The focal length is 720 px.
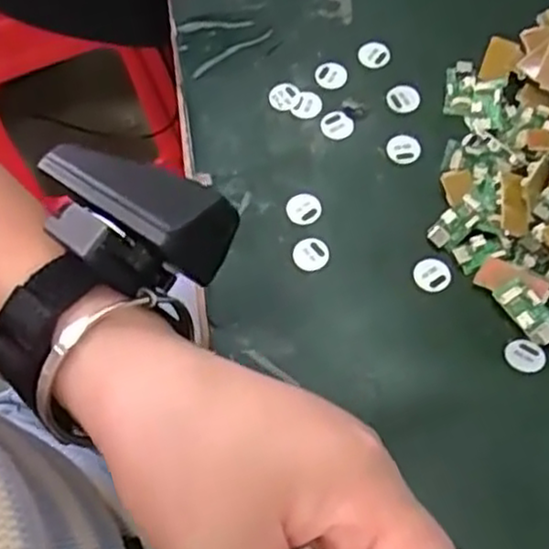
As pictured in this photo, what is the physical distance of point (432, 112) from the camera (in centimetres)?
39.2

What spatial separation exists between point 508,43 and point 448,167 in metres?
0.095

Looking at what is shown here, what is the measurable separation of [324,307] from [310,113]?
115 millimetres

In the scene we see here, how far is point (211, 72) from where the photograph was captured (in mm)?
404

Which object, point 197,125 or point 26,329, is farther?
point 197,125

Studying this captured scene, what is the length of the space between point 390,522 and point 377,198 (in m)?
0.201

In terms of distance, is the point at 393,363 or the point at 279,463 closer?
the point at 279,463

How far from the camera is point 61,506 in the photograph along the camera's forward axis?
11.94 inches

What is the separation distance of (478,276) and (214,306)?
125mm

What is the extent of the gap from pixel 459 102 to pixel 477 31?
54 millimetres

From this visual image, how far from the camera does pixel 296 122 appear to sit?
389 mm

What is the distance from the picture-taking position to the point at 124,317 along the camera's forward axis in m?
0.234

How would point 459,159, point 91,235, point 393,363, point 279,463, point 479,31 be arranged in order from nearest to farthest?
point 279,463
point 91,235
point 393,363
point 459,159
point 479,31

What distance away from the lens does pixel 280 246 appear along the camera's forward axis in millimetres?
353

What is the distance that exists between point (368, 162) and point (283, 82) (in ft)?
0.218

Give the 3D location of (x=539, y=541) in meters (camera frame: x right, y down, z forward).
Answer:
(0.109, 0.109, 0.296)

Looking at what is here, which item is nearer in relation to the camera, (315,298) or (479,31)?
(315,298)

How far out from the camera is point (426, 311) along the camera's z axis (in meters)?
0.339

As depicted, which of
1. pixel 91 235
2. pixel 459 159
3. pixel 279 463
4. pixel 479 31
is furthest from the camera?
pixel 479 31

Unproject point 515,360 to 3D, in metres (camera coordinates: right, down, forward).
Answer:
(0.107, 0.038, 0.322)

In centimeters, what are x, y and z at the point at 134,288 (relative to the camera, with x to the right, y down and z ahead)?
(-4.6, 0.5, 23.8)

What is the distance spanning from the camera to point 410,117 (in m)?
0.391

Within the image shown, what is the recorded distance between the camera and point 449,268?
1.140 feet
